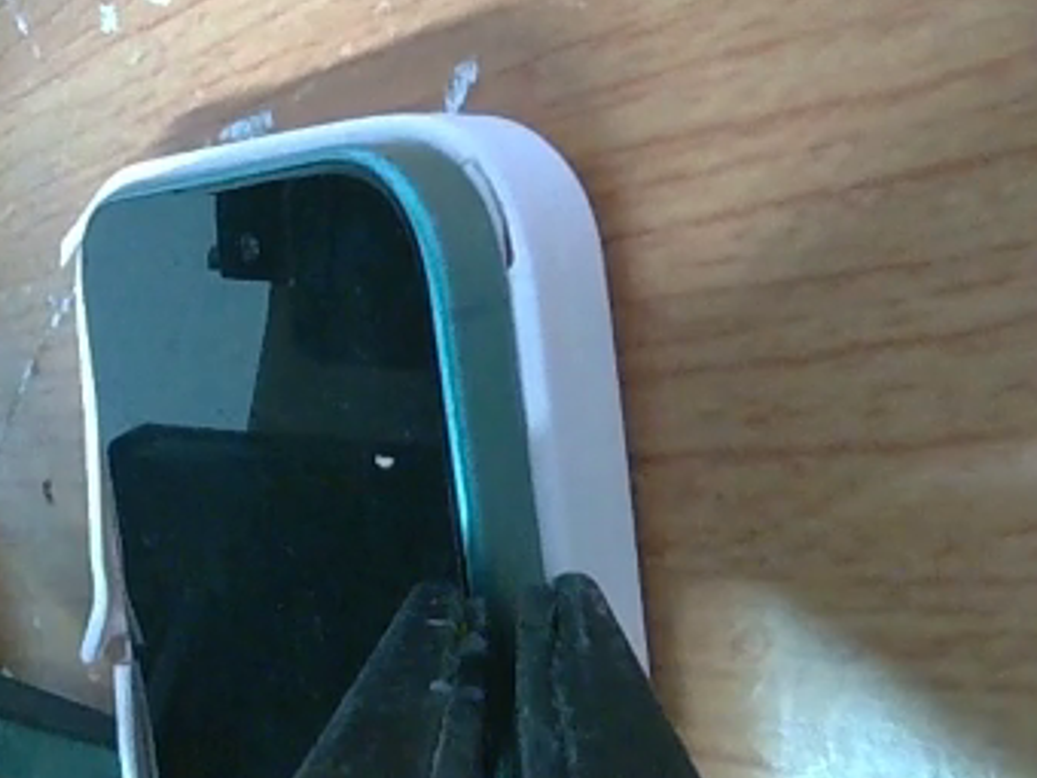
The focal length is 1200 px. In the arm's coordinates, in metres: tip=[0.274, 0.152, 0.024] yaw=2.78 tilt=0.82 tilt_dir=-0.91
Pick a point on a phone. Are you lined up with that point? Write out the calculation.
Phone: pixel (346, 324)
Going straight down, the gripper lands at: (637, 565)
Offset right in the picture ≈ -0.018 m
Offset up in the picture ≈ 0.022 m
Picture right, in the arm's axes = (cos(yaw), sin(yaw)) = (cos(2.78), sin(2.78)) = (-0.935, 0.354)
Picture up, in the arm's axes = (-sin(yaw), cos(yaw)) = (-0.354, -0.935)
Move = offset right * picture right + offset up * picture up = -0.018 * (-0.935, 0.354) + 0.022 * (-0.354, -0.935) = (0.009, -0.027) m
Goal = tip + move = (0.274, 0.152) + (0.009, -0.027) = (0.283, 0.125) m
Distance to move = sqrt(0.009^2 + (-0.027)^2) = 0.028 m
Lined up (within 0.02 m)? 0.028 >= 0.02, so no
